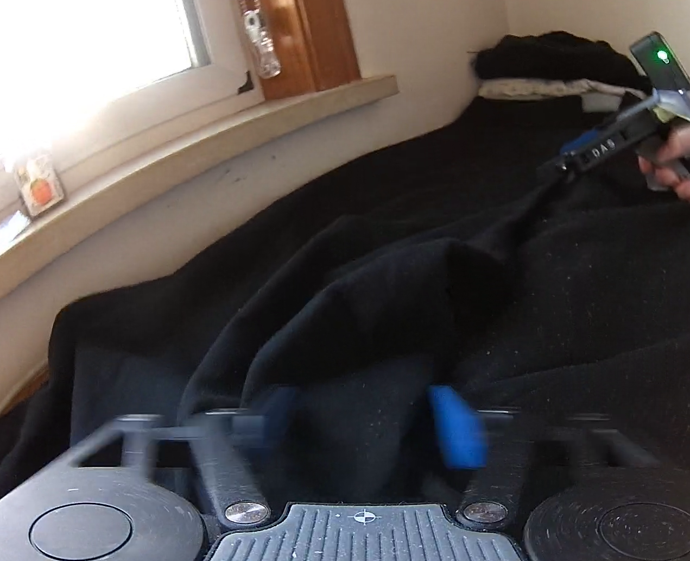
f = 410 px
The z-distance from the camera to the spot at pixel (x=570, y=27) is 28.3 inches.
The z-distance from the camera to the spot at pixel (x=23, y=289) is 10.4 inches.
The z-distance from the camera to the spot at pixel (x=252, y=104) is 19.9 inches.
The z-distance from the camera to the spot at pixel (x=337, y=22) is 17.0 inches.
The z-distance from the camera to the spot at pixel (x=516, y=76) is 26.4 inches.
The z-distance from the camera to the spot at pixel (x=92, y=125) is 14.3 inches.
